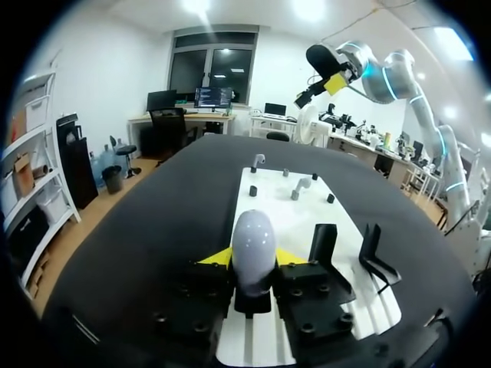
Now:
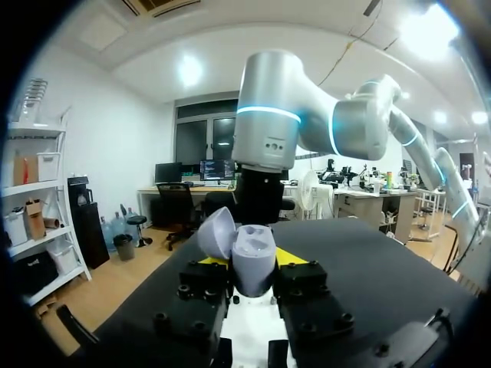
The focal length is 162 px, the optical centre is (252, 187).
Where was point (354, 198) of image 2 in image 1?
[349, 144]
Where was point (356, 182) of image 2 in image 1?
[352, 133]
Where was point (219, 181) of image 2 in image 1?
[213, 108]
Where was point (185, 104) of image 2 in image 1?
[184, 34]
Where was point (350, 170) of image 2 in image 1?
[349, 119]
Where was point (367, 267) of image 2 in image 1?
[372, 192]
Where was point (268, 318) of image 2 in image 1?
[290, 213]
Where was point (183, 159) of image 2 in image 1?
[178, 88]
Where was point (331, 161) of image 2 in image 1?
[332, 106]
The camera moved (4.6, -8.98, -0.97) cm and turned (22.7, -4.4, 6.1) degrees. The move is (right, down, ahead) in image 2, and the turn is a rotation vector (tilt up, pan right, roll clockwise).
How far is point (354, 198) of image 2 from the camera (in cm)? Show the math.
Same point in image 1: (349, 144)
Lens distortion: too large to triangulate
Depth by eye ≈ 133.6 cm
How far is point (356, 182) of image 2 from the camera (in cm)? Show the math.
Same point in image 1: (352, 133)
Lens distortion: too large to triangulate
Depth by eye ≈ 214.9 cm
